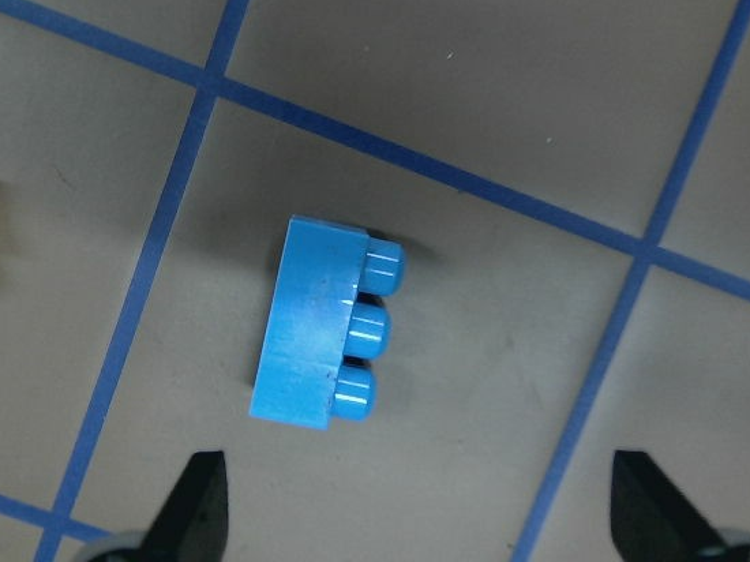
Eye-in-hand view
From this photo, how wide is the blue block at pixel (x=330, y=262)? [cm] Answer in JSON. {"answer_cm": 5.6}
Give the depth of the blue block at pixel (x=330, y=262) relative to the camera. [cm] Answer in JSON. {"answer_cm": 28.8}
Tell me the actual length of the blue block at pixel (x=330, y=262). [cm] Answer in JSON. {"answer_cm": 9.5}
